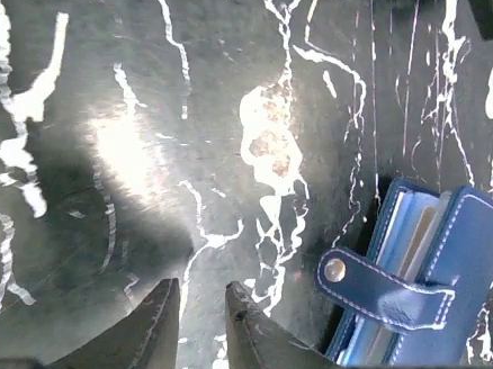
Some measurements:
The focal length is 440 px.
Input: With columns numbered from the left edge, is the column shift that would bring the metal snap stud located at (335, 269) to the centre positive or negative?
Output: Negative
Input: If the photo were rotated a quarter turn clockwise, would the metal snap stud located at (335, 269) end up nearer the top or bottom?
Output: Bottom
